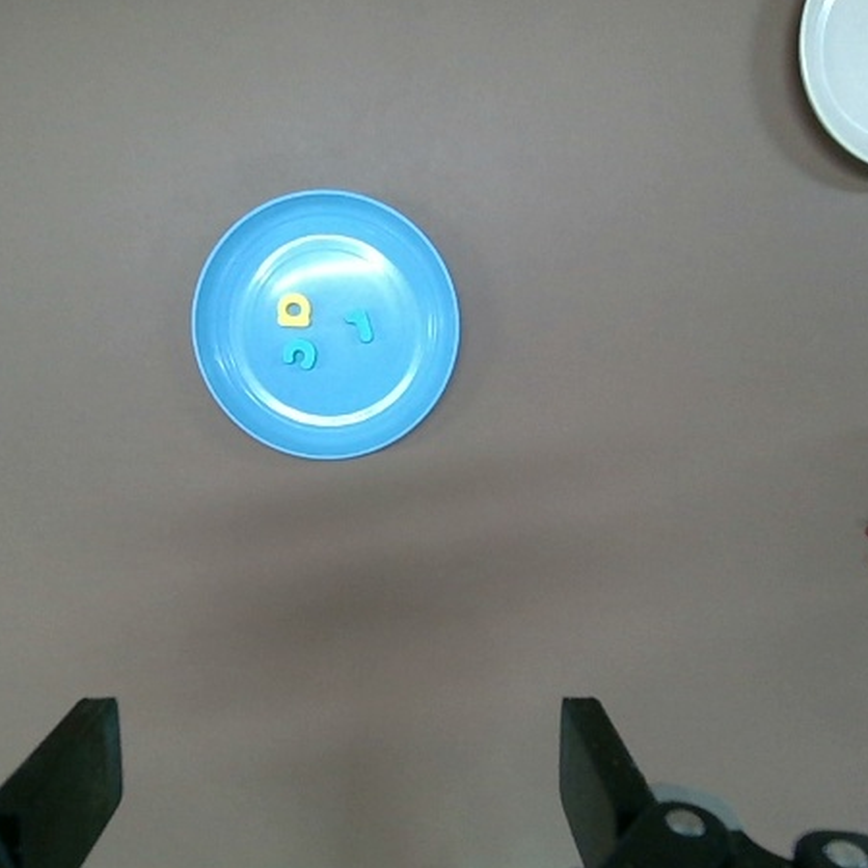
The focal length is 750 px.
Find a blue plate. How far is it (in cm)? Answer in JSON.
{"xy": [326, 321], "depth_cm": 56.8}
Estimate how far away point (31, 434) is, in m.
0.583
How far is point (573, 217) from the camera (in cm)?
56.7
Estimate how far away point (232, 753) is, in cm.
63.3
